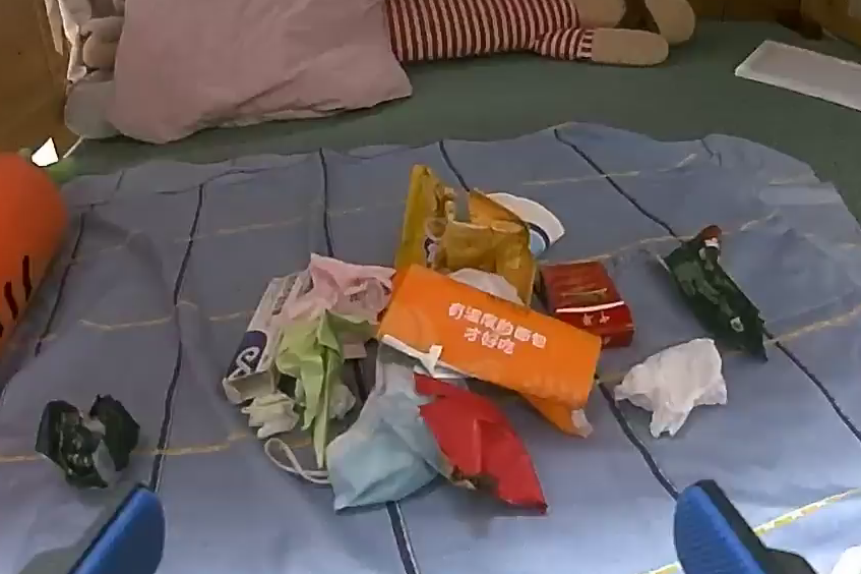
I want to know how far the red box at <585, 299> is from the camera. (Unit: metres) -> ~0.478 m
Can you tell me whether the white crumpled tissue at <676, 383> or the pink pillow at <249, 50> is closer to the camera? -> the white crumpled tissue
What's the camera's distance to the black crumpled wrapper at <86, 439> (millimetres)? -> ~363 mm
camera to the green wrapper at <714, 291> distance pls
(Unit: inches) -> ~18.0 in
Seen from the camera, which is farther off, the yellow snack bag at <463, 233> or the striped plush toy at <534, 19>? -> the striped plush toy
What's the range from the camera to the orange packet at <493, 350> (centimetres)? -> ~37.4 cm
